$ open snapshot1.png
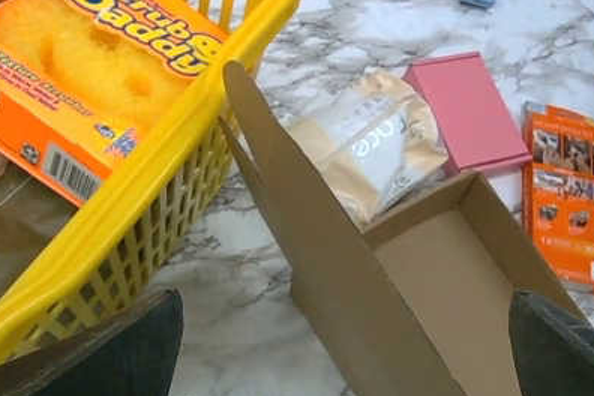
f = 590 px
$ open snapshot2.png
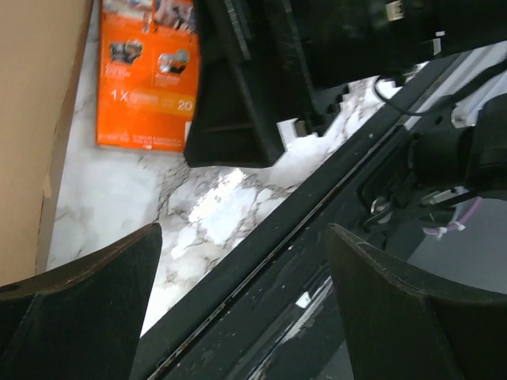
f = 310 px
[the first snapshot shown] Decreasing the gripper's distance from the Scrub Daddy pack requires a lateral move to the left.
